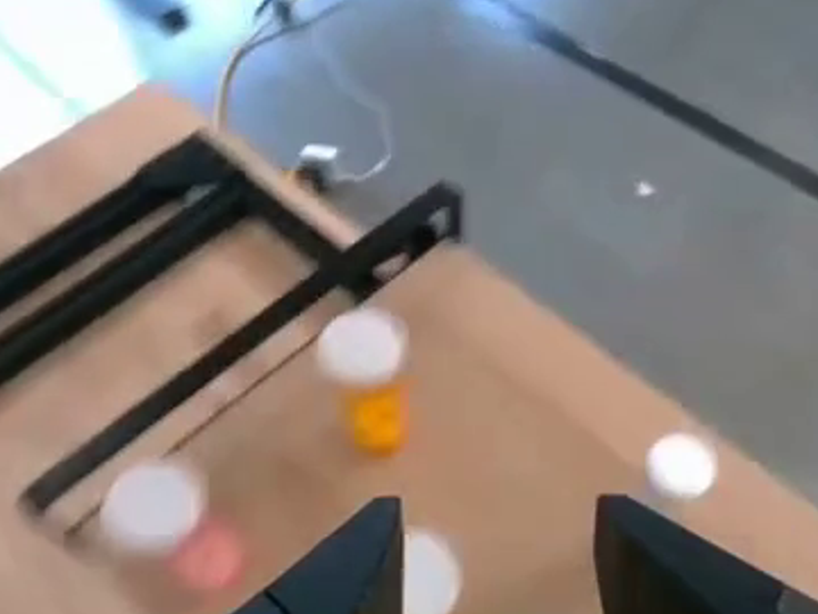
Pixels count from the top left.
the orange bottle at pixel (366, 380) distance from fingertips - 12.6 centimetres
